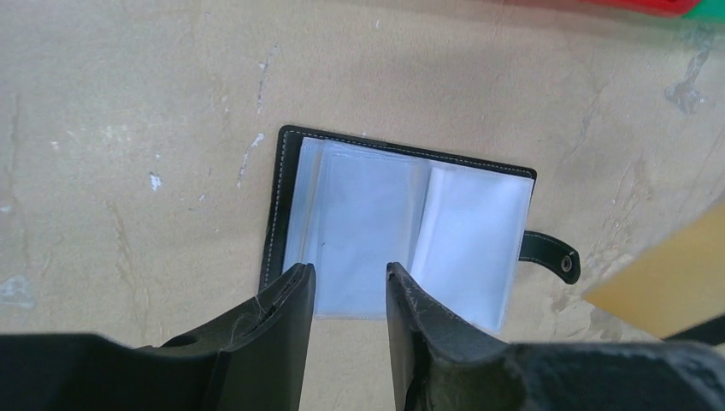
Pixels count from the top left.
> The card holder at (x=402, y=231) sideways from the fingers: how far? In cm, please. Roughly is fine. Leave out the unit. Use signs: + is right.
3
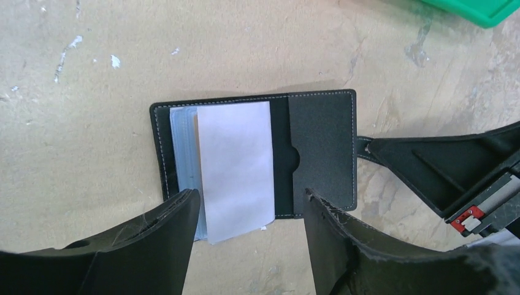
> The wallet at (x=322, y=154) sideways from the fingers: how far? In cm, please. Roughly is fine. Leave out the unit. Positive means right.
5
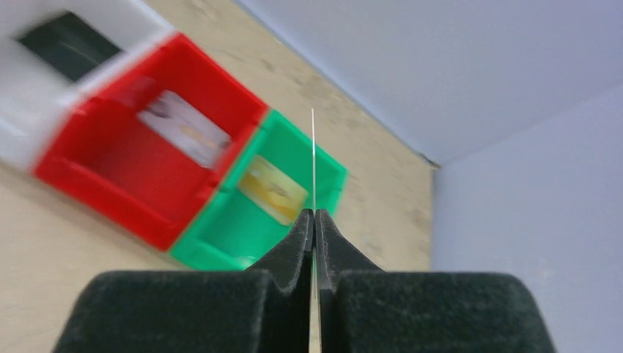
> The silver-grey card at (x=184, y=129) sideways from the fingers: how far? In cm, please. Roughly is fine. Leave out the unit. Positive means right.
-15
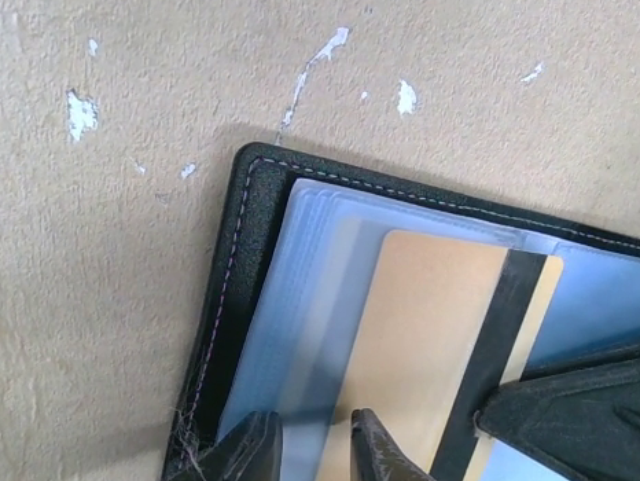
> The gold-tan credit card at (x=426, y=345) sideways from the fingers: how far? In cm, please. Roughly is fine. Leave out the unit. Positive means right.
3
